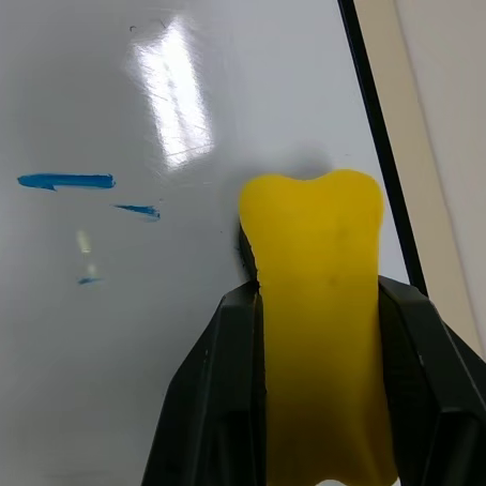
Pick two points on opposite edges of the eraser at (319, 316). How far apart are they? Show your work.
True span ≈ 6.1 cm
Opposite edges: (309, 180), (332, 478)
Apparent span = √((332 − 309)² + (478 − 180)²) = 299 px
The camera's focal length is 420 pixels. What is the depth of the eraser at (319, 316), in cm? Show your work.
Depth = focal length × true span ÷ apparent span = 420 × 6.1 ÷ 299 = 8.6 cm
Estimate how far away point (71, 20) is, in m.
0.091
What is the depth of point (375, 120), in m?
0.116
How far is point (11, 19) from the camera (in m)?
0.089
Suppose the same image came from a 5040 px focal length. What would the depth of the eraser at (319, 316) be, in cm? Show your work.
Depth = focal length × true span ÷ apparent span = 5040 × 6.1 ÷ 299 = 102.8 cm
